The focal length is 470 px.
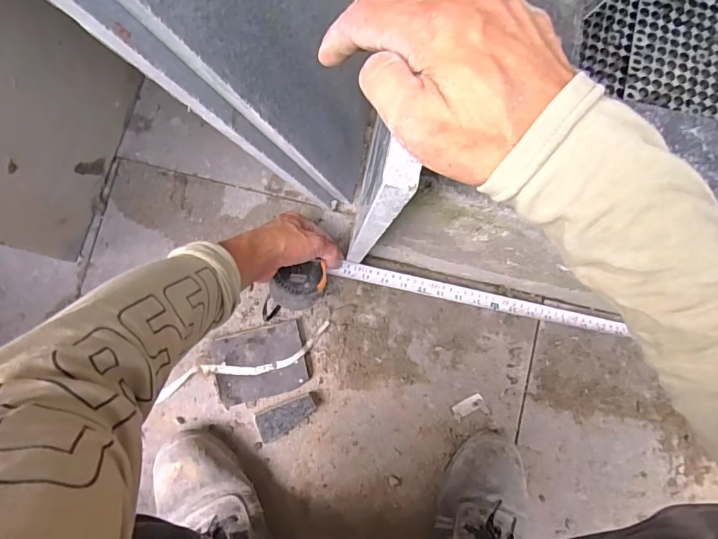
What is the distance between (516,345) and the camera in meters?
0.639

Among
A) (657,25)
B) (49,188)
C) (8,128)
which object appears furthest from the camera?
(657,25)

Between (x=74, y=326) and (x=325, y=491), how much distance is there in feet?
1.439

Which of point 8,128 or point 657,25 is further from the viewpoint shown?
point 657,25

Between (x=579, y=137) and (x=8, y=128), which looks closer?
(x=579, y=137)

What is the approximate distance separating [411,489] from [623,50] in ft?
2.857

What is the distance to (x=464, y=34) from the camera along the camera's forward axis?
202mm

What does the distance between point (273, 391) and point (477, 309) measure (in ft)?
0.962

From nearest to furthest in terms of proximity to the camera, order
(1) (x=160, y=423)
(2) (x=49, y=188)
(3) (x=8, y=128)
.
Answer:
(3) (x=8, y=128) < (2) (x=49, y=188) < (1) (x=160, y=423)

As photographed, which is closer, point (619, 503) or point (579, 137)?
point (579, 137)

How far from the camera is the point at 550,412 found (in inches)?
24.94

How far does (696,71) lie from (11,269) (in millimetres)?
1194

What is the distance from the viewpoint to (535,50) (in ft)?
0.690

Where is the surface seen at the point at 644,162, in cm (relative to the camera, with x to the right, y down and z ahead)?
(12.2, -4.5, 19.9)

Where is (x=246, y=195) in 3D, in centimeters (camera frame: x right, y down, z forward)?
(-15.2, -10.1, 63.5)

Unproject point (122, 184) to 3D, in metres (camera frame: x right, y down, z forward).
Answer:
(-0.317, -0.114, 0.627)

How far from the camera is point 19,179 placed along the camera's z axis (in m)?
0.484

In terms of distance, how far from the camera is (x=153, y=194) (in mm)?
628

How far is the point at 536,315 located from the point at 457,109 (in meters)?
0.499

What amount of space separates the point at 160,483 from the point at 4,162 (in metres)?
0.380

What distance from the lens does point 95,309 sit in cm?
28.3

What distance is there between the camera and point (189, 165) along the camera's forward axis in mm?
634

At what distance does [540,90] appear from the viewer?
203 millimetres
